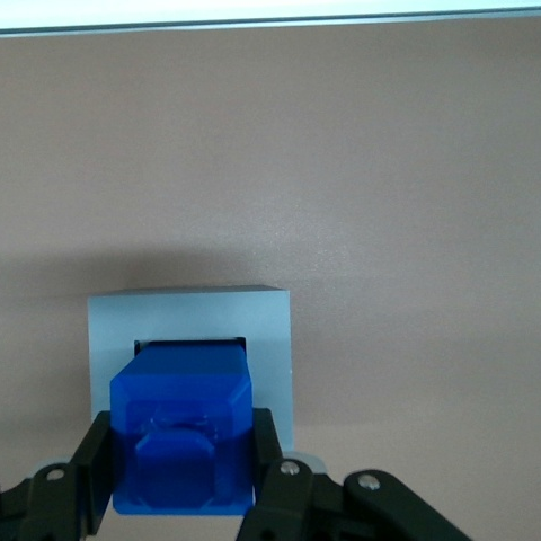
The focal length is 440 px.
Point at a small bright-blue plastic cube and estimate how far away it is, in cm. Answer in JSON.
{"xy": [180, 400], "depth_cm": 13.0}
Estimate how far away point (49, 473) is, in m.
0.106
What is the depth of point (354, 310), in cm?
27.3
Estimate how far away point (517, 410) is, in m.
0.273
